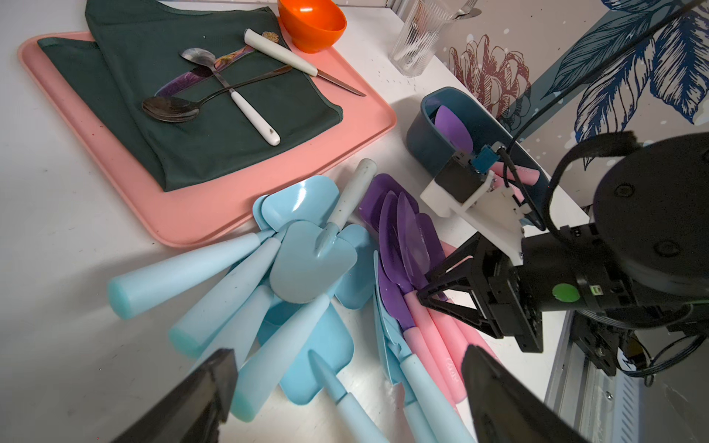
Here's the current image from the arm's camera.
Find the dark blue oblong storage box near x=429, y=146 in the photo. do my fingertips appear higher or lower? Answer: lower
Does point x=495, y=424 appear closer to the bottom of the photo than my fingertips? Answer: yes
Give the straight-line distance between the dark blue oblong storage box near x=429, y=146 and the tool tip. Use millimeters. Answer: 342
